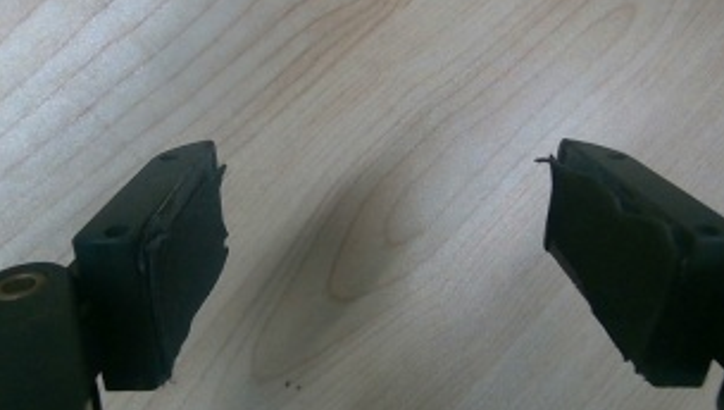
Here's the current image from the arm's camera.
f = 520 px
(1) Which has the lower depth value, the surface at (8, 406) or the surface at (467, 201)?
Options: the surface at (8, 406) | the surface at (467, 201)
Solution: the surface at (8, 406)
(2) does the surface at (606, 56) exceed 13 in in distance from the camera
Options: Yes | No
Solution: No
(3) What's the depth of the surface at (646, 187) in this frame?
Options: 0.8 in | 3.3 in | 2.0 in | 1.3 in
Solution: 3.3 in
(4) Next, the distance between the surface at (408, 401) and the surface at (208, 406).
Options: 2.2 in | 3.2 in
Solution: 2.2 in
